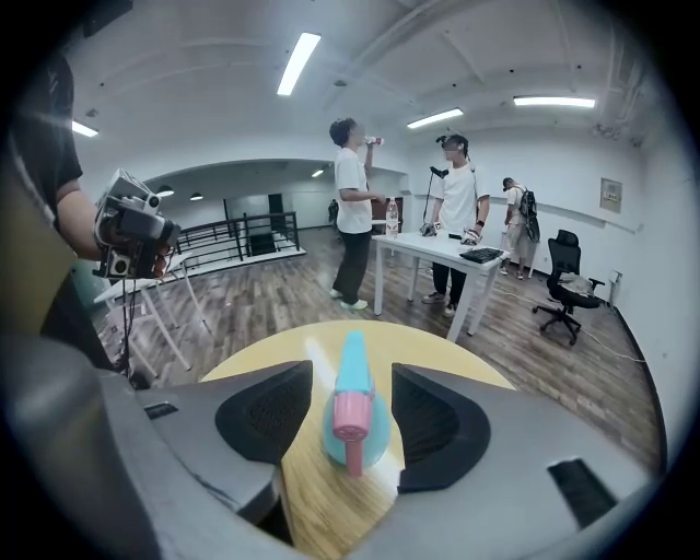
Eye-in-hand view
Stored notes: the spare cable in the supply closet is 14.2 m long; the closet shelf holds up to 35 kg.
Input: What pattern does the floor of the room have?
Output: Wood-grain planks
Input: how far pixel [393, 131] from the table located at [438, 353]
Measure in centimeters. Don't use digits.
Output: six hundred four centimetres
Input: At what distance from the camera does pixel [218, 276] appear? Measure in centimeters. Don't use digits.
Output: two hundred ninety-five centimetres
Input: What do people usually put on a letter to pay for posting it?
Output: A postage stamp
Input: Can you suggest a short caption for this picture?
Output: A gripper's view of a busy workroom
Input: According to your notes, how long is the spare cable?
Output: The spare cable is 14.2 m long.
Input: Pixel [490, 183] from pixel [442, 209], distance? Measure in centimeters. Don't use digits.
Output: three hundred fifty-four centimetres
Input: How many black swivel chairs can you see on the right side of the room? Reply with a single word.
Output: One
